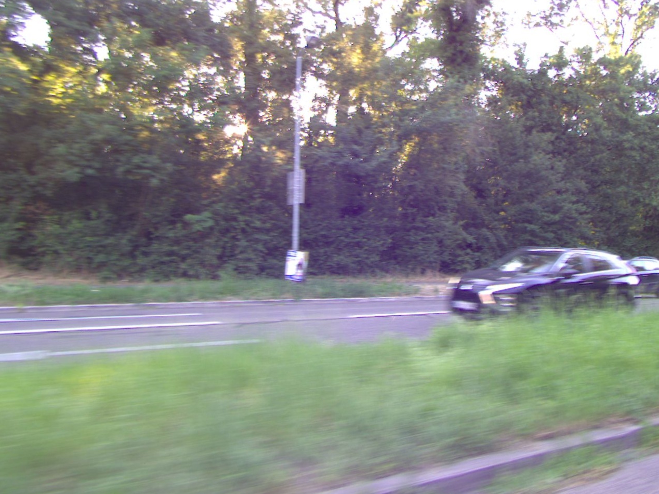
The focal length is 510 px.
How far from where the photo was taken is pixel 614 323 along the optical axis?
20.3 feet

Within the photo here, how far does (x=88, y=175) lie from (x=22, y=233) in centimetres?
277

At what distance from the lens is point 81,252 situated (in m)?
16.6

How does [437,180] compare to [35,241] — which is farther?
[437,180]

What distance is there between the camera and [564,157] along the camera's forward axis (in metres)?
27.5

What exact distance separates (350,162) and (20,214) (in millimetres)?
11258

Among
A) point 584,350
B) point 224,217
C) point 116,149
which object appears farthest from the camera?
point 224,217

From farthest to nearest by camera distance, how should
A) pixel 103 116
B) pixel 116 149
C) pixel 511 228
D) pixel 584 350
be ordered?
pixel 511 228 → pixel 116 149 → pixel 103 116 → pixel 584 350

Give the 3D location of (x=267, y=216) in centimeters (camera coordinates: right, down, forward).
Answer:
(-242, -117, 2047)

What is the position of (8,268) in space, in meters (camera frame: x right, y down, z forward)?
(-9.85, 0.63, 16.16)

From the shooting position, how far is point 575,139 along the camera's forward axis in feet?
92.6

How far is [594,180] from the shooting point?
28904 mm

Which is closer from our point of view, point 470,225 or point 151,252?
point 151,252

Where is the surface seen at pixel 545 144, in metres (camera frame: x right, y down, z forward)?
(11.21, -5.12, 26.02)

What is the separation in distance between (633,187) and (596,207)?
24.7 ft

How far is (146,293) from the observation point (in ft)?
43.6

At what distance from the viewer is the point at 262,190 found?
19.4 metres

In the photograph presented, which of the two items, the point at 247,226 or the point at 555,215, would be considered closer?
the point at 247,226

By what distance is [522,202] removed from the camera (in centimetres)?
2479

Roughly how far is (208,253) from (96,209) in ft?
16.5

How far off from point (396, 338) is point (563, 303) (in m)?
2.58

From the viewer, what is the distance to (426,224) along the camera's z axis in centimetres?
2323

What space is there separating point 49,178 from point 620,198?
92.2 ft
